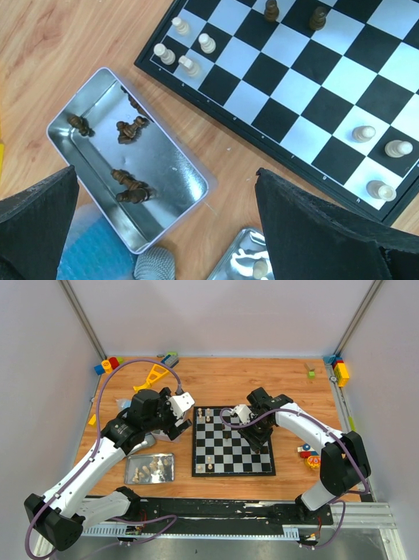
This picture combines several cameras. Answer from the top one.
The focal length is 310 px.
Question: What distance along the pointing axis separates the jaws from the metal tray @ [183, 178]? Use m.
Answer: 0.114 m

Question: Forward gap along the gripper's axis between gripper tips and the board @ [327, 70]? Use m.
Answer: 0.166 m

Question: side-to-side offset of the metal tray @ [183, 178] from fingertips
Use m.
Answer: right 0.017 m

